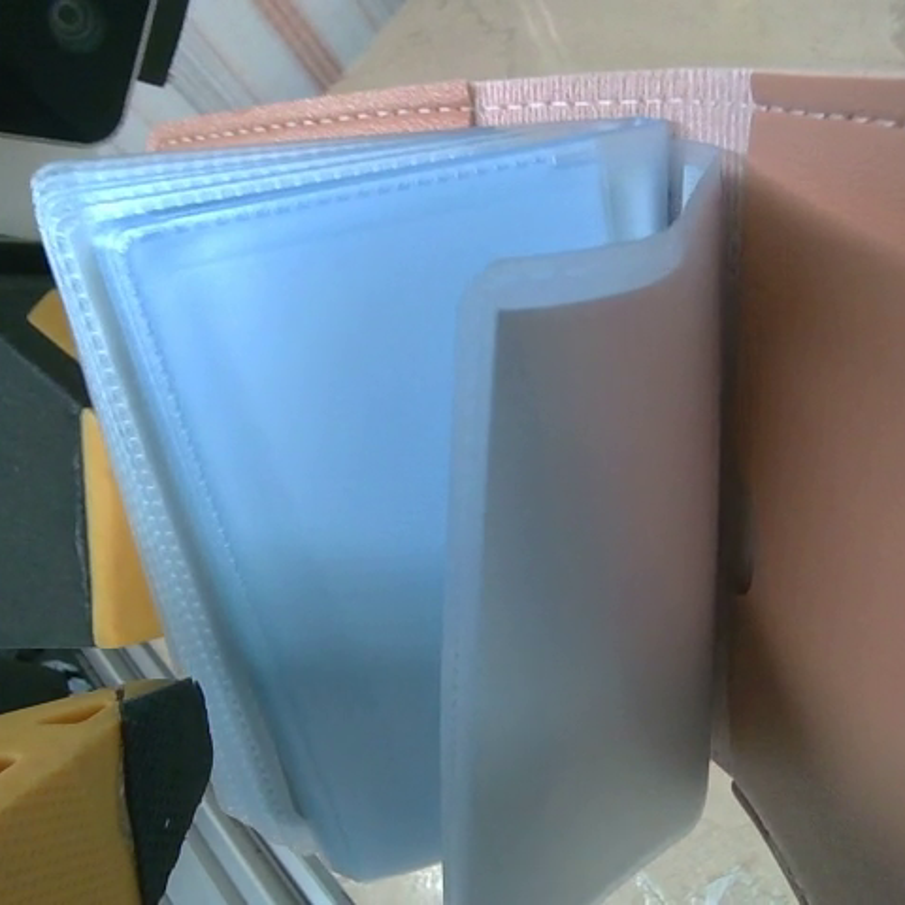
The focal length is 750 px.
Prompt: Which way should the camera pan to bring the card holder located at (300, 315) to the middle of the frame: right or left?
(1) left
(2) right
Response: (1) left

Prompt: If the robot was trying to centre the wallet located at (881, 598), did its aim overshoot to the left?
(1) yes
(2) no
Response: (1) yes

